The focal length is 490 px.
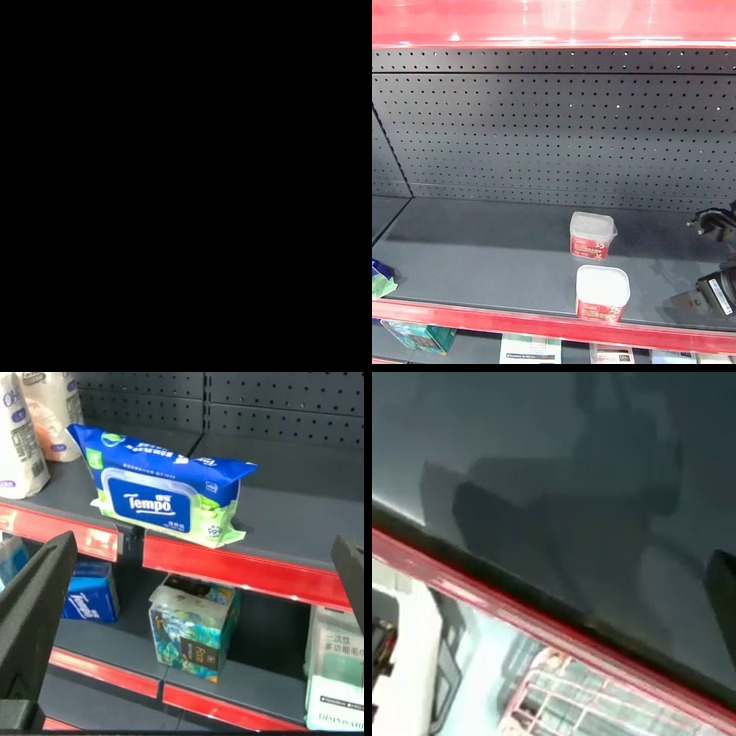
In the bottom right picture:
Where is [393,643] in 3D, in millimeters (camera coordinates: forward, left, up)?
(977, 330, -184)

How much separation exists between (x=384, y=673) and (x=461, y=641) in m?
0.18

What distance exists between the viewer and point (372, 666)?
38.54 inches

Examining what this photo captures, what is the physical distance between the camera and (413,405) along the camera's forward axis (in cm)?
21.4

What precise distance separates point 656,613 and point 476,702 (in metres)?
0.96

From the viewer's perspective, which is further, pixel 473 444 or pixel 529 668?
pixel 529 668

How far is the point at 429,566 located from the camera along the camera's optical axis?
0.783 feet

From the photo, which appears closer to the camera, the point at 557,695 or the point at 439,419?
the point at 439,419

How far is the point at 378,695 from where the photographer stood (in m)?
0.97

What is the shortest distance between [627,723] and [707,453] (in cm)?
101.9

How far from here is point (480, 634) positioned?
108.0cm

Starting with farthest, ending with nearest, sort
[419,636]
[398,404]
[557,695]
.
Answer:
[557,695] > [419,636] > [398,404]

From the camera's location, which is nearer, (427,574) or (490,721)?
(427,574)

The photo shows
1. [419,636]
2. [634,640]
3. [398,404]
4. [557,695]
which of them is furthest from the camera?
[557,695]

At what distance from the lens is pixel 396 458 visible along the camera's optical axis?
0.22m

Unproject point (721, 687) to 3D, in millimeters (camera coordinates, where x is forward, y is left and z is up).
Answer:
(267, -85, -69)

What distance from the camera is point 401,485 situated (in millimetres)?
227

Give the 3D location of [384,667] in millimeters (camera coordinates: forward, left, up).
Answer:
(997, 358, -241)

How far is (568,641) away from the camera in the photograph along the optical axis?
0.853ft

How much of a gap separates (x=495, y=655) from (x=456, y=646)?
0.09 m

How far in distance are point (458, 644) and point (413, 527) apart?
88.9 centimetres

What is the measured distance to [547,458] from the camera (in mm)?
225

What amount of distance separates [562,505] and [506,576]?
0.149 feet
